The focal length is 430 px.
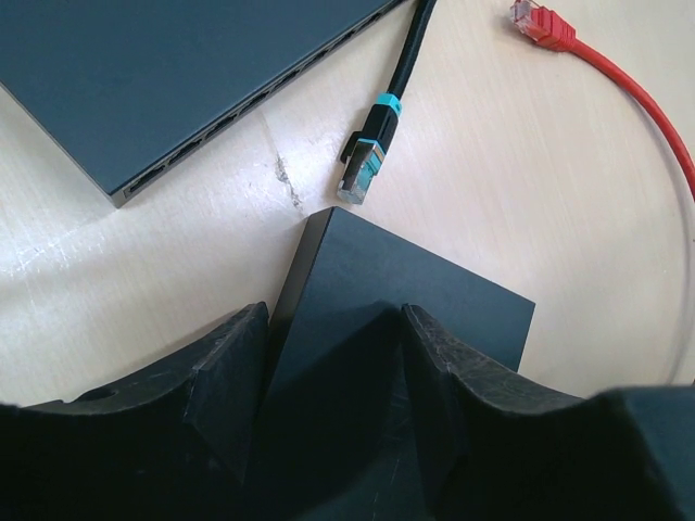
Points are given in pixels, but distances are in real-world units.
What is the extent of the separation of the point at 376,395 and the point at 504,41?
0.178m

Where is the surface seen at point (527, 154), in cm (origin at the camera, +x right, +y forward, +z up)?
(8.8, 21.1, 5.6)

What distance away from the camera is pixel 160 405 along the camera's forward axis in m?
0.069

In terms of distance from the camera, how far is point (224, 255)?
149 millimetres

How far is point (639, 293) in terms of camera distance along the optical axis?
0.816ft

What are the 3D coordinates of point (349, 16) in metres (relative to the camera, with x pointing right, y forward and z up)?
(0.000, 0.141, 0.084)

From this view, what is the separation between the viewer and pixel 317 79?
16.4cm

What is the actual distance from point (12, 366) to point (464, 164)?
0.184 metres

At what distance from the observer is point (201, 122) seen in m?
0.122

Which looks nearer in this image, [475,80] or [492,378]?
[492,378]

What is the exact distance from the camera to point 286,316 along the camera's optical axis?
0.456ft

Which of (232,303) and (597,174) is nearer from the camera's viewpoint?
(232,303)

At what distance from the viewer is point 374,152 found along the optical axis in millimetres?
158

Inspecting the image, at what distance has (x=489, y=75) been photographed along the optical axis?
20.1cm

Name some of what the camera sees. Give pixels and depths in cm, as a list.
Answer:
- black teal-banded plug (367, 163): 15.8 cm
- loose red plug (539, 23): 19.9 cm
- larger flat switch (163, 77): 11.8 cm

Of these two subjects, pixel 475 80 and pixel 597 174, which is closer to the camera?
pixel 475 80

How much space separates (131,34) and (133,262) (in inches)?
2.63

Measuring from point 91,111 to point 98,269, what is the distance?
0.049 m
